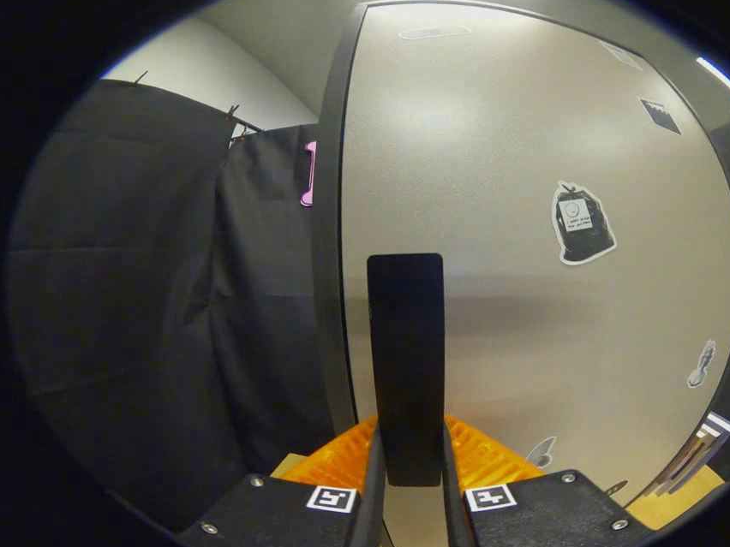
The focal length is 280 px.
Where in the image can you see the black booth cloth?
(143, 303)

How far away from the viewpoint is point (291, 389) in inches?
29.84

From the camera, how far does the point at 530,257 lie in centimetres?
12.5

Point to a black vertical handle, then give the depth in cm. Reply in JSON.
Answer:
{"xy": [406, 354], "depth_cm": 10.9}

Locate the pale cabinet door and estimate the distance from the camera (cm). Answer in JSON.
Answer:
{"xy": [537, 260], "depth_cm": 12.4}

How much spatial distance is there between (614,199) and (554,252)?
6.5cm

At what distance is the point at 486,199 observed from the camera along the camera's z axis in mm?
131

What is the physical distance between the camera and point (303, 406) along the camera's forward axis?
745 millimetres

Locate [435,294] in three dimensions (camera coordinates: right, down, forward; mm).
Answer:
(28, 9, 106)

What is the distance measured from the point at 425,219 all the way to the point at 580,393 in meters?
0.156

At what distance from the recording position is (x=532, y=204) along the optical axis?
0.408 feet

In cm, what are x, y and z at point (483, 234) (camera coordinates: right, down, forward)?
(6.0, -2.4, 13.1)

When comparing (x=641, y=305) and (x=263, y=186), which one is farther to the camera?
(x=263, y=186)

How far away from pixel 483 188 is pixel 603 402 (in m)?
0.179

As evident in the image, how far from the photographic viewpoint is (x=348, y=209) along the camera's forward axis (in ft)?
0.487

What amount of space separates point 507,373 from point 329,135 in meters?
0.195

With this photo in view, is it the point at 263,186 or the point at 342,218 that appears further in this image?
the point at 263,186

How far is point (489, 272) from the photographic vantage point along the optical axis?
130mm

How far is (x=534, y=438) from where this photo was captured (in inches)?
4.78
